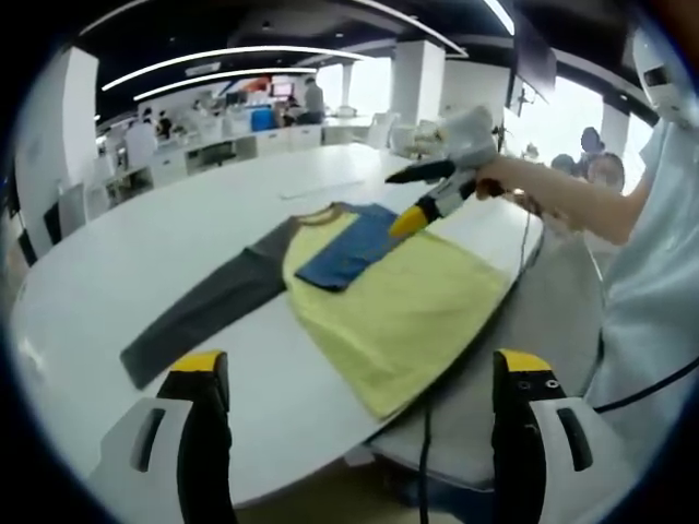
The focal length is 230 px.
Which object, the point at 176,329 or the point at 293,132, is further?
the point at 293,132

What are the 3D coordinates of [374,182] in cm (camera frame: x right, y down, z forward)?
(5.4, -25.4, 77.5)

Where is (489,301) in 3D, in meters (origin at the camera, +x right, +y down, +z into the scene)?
(0.227, 0.079, 0.350)

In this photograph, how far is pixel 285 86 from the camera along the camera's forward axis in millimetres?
4071

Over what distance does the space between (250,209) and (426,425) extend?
0.61m

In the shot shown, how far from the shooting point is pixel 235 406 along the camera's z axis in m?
0.19

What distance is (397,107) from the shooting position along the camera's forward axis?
4.07 meters

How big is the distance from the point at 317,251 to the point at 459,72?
5.70 meters

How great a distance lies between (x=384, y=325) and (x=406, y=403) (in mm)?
115

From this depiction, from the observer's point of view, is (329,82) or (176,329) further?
(329,82)

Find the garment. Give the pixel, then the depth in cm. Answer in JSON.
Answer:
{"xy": [399, 306], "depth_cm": 34.0}

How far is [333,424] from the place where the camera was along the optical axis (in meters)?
0.20

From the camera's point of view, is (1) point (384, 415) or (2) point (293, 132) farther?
(2) point (293, 132)

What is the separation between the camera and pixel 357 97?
598.6cm

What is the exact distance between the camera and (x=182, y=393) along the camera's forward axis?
0.199 ft

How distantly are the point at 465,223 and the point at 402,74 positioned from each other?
184.31 inches

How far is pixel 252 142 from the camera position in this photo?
2.12 metres

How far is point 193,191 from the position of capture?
68.7 centimetres
